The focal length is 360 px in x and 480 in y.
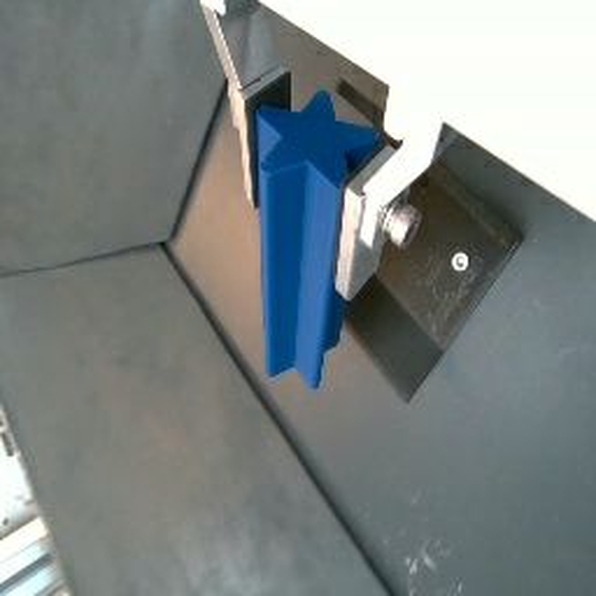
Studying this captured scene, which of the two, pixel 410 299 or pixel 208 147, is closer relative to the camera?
pixel 410 299

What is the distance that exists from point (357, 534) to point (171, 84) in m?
0.359

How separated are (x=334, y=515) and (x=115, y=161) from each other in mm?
341

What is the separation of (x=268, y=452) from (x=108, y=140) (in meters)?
0.286

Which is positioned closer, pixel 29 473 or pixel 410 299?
pixel 410 299

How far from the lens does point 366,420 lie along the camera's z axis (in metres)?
0.307

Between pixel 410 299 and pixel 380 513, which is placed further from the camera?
pixel 380 513

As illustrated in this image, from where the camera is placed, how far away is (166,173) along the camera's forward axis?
1.270 feet

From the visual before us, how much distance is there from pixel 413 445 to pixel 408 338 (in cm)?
7.0

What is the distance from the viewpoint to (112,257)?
0.430 meters

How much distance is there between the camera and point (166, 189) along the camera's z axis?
1.295 ft

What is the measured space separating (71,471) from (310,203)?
0.342 m

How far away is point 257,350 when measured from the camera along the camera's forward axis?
0.368 metres

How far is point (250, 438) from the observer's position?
1.140ft

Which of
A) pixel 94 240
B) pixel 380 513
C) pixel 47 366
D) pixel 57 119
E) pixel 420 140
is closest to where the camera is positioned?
pixel 420 140

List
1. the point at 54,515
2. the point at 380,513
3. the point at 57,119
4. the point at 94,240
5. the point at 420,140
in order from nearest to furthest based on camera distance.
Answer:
the point at 420,140 < the point at 380,513 < the point at 54,515 < the point at 57,119 < the point at 94,240

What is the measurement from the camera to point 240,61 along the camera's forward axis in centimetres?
12.5

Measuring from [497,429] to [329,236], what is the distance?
0.202 metres

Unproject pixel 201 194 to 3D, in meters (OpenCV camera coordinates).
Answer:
(-0.097, -0.084, 0.393)

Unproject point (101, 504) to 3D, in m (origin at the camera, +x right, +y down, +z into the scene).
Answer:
(-0.176, 0.143, 0.333)

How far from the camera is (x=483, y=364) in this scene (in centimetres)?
25.3

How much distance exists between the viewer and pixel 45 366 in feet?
1.251

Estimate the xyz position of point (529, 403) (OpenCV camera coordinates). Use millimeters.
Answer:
(158, 53, 239)
